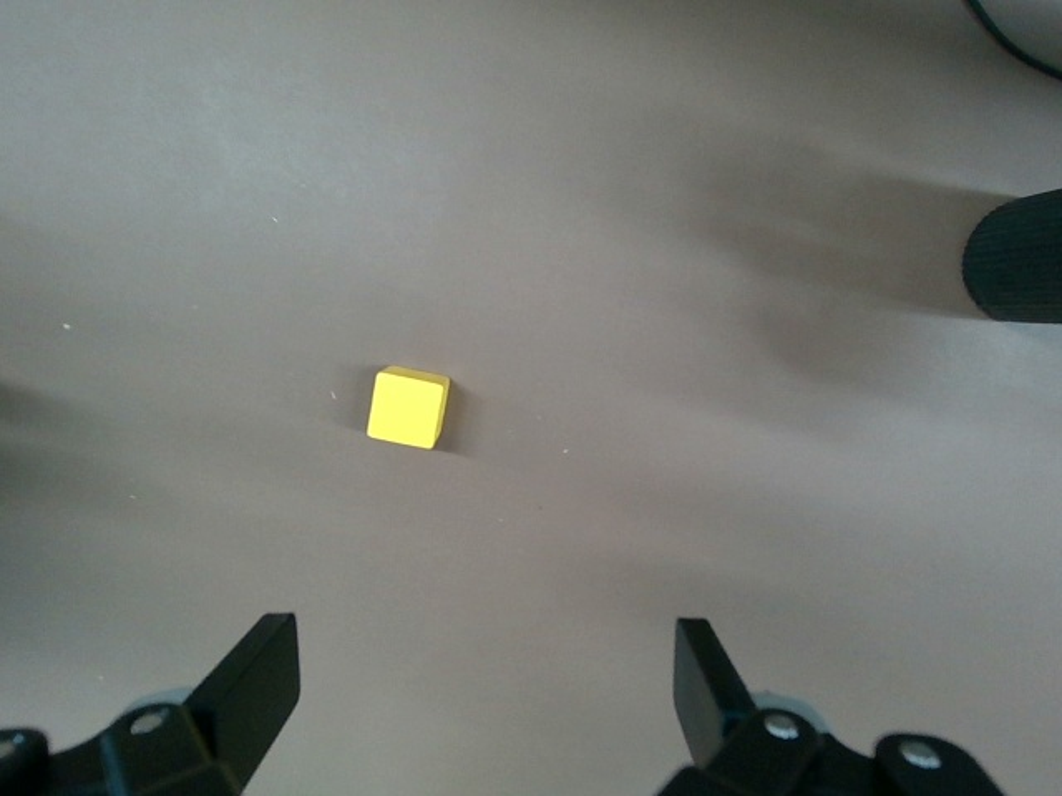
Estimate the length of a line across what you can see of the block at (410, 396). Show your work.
Physical size: about 5.6 cm
Edges: (401, 443), (416, 370)
Apparent size = sqrt((416 - 401)^2 + (443 - 370)^2) = 75 px
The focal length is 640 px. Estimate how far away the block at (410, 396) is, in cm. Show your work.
Depth = focal length * physical size / apparent size = 640 * 5.6 / 75 = 47.8 cm
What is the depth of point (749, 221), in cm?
49.7
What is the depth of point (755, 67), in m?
0.478
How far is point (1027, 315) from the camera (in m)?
0.459
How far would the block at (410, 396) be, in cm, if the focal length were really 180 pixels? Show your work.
Depth = focal length * physical size / apparent size = 180 * 5.6 / 75 = 13.4 cm
